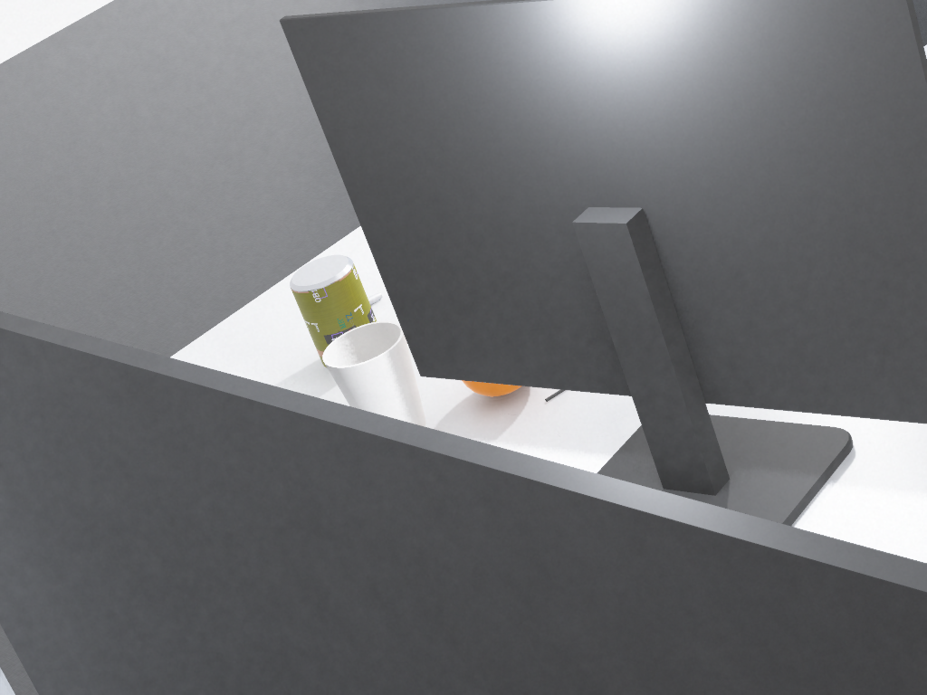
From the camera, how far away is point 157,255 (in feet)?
14.93

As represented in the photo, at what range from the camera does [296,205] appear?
14.865 feet

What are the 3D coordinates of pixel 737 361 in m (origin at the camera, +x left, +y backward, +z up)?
(-0.226, -1.613, -0.012)

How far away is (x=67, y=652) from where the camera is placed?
2124mm

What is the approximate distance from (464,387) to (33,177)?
3589 millimetres

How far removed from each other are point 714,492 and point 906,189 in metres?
0.37

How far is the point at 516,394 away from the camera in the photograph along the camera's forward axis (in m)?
1.98

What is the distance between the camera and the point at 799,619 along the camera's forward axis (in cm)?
108.4

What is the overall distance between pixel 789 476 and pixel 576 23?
437 mm

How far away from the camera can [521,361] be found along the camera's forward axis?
1.78 metres

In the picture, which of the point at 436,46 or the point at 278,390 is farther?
the point at 436,46

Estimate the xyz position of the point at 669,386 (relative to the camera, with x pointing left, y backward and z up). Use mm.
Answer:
(-173, -1639, -33)

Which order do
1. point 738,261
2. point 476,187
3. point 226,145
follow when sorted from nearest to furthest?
1. point 738,261
2. point 476,187
3. point 226,145

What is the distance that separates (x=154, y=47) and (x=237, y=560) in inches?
185.03

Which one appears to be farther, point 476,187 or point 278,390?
point 476,187

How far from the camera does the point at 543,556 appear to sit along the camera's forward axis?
4.110 feet

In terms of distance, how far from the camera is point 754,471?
1694 mm
